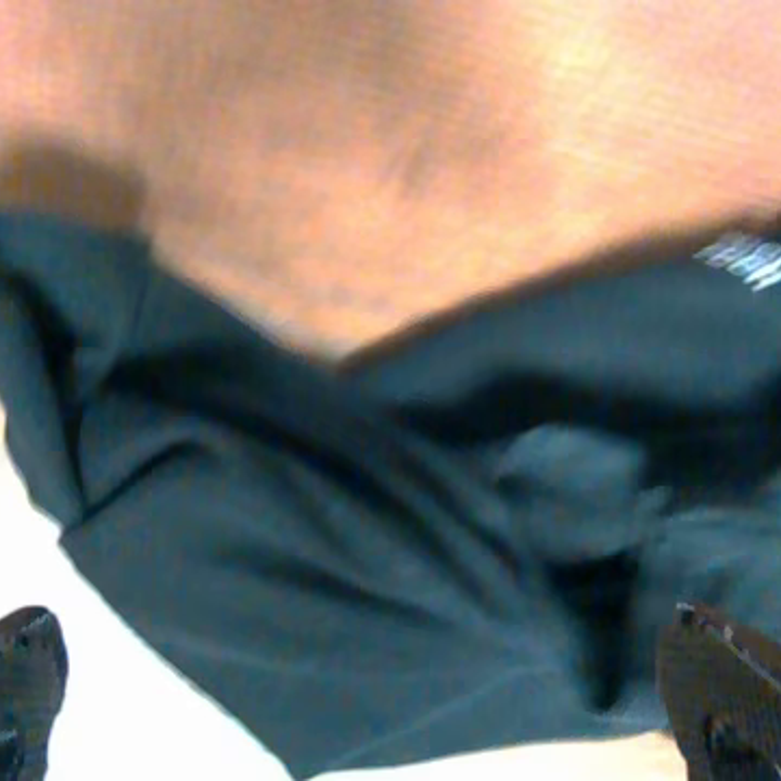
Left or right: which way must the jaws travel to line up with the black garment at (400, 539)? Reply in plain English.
In the photo, the black garment at (400, 539) is found to the right of the gripper.
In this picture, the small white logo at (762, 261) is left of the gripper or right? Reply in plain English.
The small white logo at (762, 261) lies to the gripper's right.
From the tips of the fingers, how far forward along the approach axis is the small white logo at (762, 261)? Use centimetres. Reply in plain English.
In the pointing direction, the distance still to close between the jaws and the small white logo at (762, 261) is 19.1 centimetres.
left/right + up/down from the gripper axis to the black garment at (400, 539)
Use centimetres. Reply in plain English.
The in-plane displacement from the gripper axis to the black garment at (400, 539) amounts to 1.2 centimetres to the right and 7.2 centimetres down.
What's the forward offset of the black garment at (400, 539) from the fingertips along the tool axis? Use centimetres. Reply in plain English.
Along where the gripper points, the separation between its tips and the black garment at (400, 539) is 11.4 centimetres.
